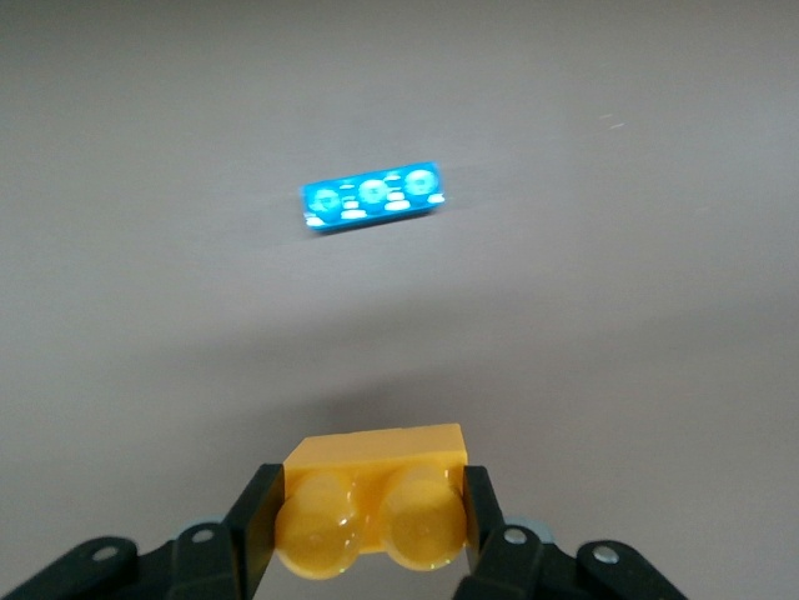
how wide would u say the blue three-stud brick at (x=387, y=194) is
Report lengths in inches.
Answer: 1.3 in
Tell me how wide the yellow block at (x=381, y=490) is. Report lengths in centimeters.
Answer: 5.3 cm
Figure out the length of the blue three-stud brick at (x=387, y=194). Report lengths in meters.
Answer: 0.093 m
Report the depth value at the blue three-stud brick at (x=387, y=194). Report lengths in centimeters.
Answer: 32.3 cm
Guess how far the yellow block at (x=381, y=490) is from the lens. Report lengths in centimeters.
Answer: 15.0 cm
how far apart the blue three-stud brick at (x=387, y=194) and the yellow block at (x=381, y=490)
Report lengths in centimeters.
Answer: 21.7 cm
